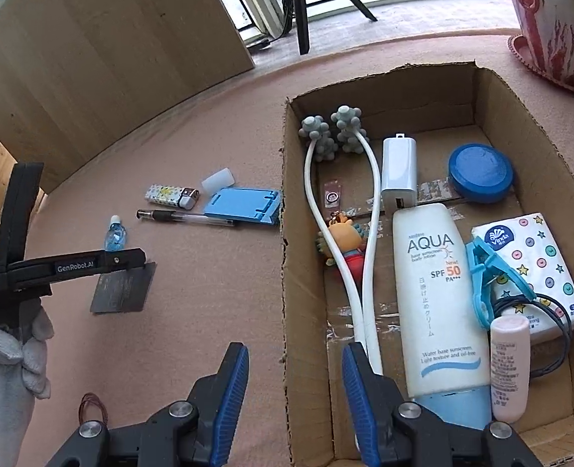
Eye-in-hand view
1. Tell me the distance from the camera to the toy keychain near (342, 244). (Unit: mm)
196 millimeters
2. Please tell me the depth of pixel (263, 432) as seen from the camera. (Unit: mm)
172 millimeters
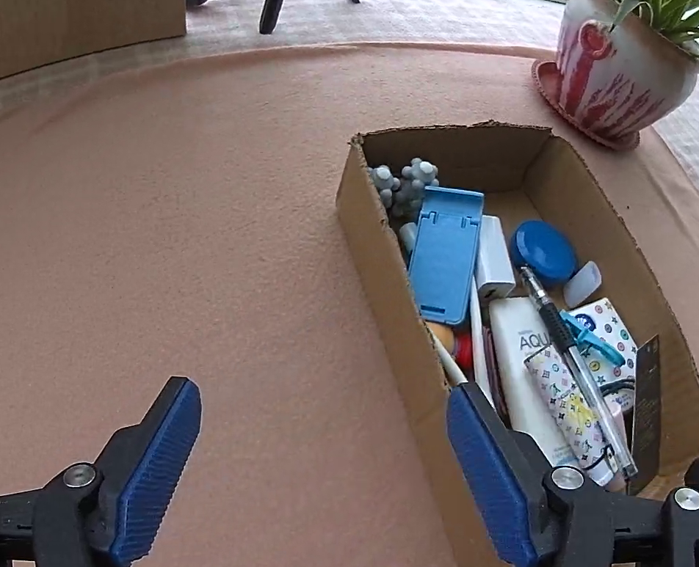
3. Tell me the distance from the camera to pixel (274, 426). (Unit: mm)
223 millimeters
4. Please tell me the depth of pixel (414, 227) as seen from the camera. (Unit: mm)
270 millimeters
